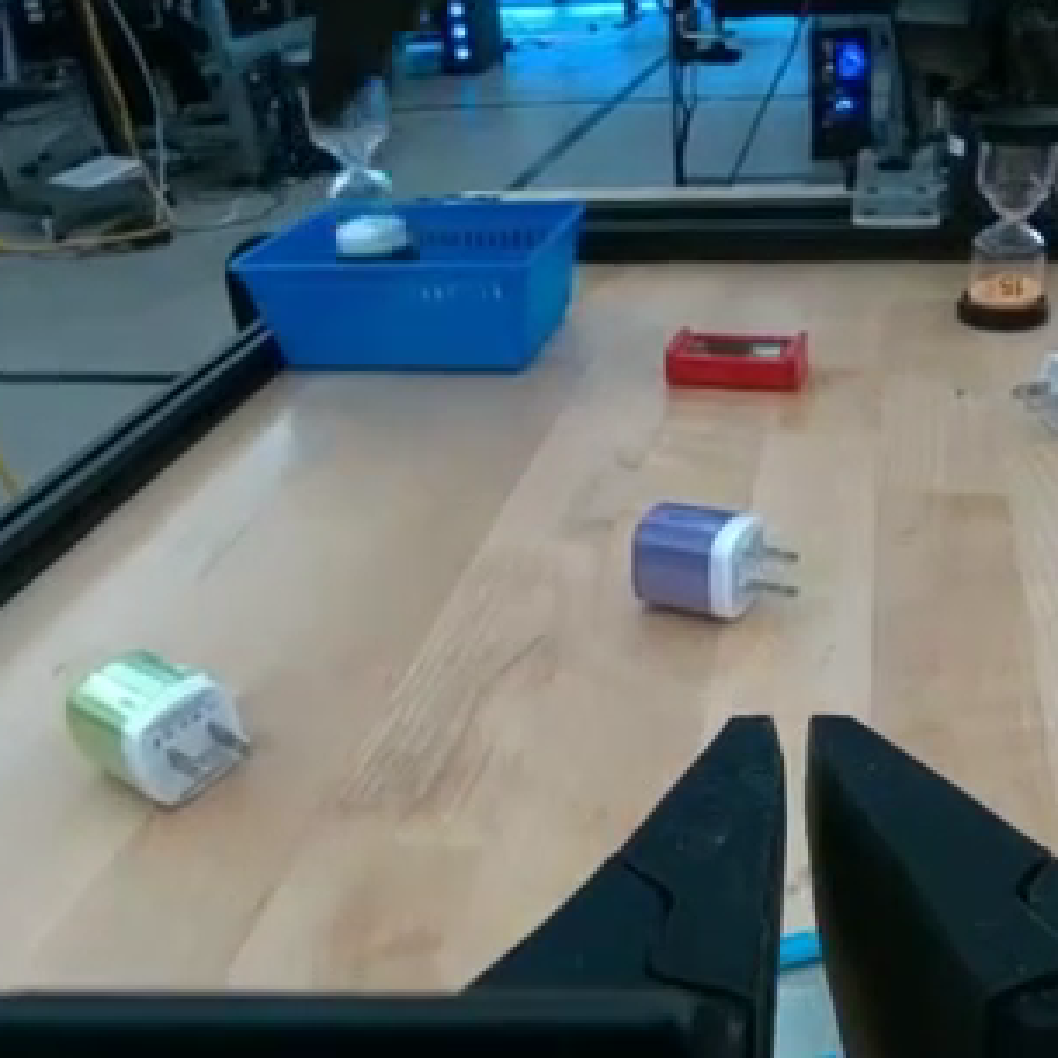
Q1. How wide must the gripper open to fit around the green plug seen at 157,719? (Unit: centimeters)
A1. The width across the green plug seen at 157,719 works out to 4.3 cm.

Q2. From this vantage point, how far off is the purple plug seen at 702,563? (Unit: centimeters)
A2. From where the picture was taken, the purple plug seen at 702,563 is about 34.5 cm away.

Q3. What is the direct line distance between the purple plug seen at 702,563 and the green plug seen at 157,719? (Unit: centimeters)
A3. The green plug seen at 157,719 lies at a distance from the purple plug seen at 702,563 of about 15.8 cm.

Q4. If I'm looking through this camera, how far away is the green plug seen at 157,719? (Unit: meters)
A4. The camera sees the green plug seen at 157,719 at a depth of 0.287 m.

